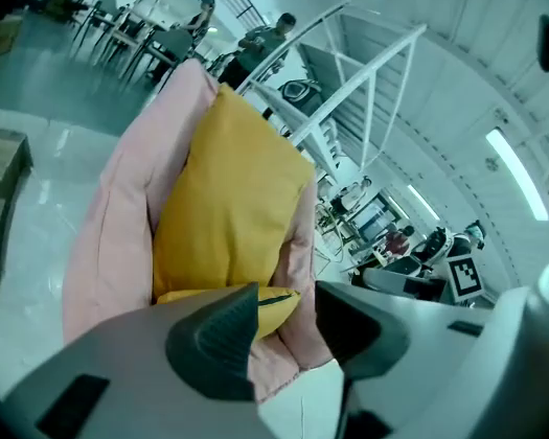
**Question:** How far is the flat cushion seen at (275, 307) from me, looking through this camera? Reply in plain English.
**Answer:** The camera is 35 centimetres from the flat cushion seen at (275, 307).

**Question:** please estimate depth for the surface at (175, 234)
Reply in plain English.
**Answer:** About 28 centimetres from the camera.

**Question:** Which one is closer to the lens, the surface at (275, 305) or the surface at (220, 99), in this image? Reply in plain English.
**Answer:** The surface at (220, 99) sits closer.

